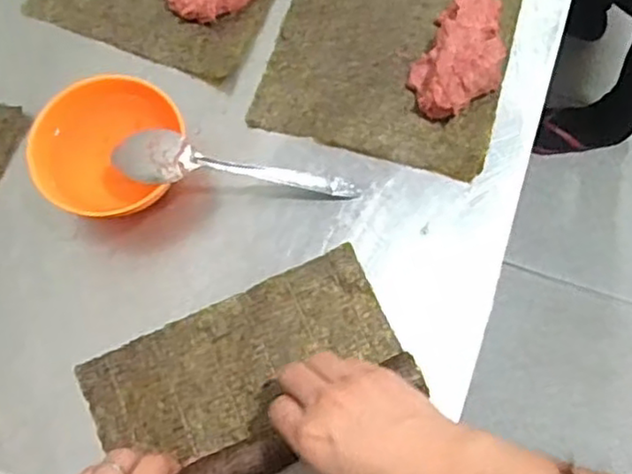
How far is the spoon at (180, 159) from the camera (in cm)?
49.5
